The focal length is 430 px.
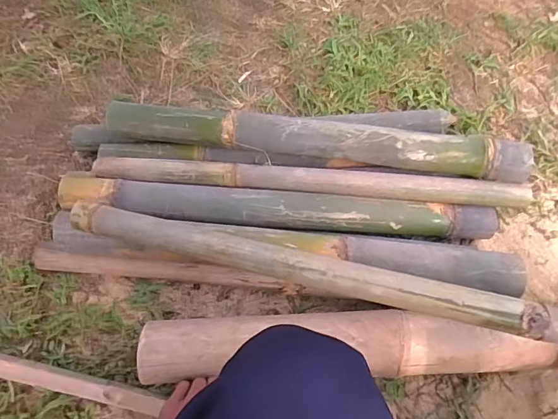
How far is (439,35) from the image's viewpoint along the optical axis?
3.055 ft

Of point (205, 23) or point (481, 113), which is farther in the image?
point (205, 23)

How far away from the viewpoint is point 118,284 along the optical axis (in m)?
0.720

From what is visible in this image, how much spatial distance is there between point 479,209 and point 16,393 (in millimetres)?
764

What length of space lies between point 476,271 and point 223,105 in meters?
0.558

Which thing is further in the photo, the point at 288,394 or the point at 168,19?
the point at 168,19

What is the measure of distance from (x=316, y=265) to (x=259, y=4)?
2.276ft

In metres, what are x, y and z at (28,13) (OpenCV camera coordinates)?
(-0.560, -0.437, 0.958)

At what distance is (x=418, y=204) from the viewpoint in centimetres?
68.3

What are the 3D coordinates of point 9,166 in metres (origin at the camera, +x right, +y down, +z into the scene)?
(-0.501, -0.080, 0.797)

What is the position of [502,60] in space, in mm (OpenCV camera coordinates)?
(474, -317, 913)

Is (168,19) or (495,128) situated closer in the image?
(495,128)

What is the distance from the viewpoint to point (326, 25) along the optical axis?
931 mm

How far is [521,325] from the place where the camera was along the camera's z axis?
506 mm

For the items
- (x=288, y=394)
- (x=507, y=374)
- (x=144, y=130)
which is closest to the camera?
(x=288, y=394)

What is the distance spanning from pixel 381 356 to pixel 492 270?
0.196 meters

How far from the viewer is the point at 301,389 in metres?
0.281

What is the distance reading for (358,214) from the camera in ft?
2.212

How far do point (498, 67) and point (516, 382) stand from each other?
2.054 feet

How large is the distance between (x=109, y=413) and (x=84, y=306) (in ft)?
0.557

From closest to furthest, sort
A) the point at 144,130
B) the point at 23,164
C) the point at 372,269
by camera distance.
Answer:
the point at 372,269 < the point at 144,130 < the point at 23,164

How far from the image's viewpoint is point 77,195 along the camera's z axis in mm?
653

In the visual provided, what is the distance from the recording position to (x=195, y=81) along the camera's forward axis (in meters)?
0.894
